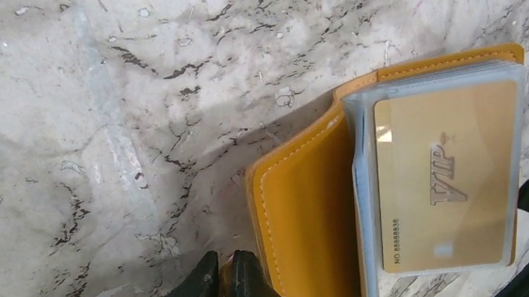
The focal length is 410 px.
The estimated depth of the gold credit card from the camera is 15.7 centimeters.
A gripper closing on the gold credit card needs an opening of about 5.8 centimeters.
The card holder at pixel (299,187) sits 14.3 centimeters from the camera.
